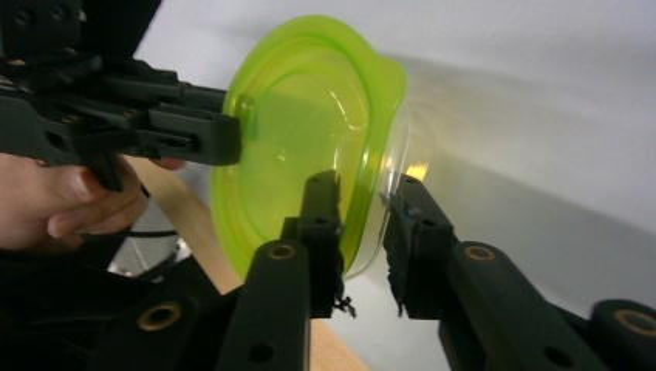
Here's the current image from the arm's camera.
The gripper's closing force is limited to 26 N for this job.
Operator: Estimate how far from the lens the bowl at pixel (302, 116) is. Round it.
Robot: 0.14 metres
Operator: Distance of the spot at pixel (416, 101) from the lens? Round it.
Robot: 0.17 metres
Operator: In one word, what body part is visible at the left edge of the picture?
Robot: Hand
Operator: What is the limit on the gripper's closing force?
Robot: The closing force is limited to 26 N.
Operator: Range to the spot at pixel (615, 288)? Round it.
Robot: 0.11 metres
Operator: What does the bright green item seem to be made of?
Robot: It seems to be made of translucent plastic.
Operator: I need to know which of the spot at pixel (39, 194) and the spot at pixel (599, 255) is farther from the camera.
Robot: The spot at pixel (39, 194)
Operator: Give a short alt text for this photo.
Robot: Grippers holding a lidded container
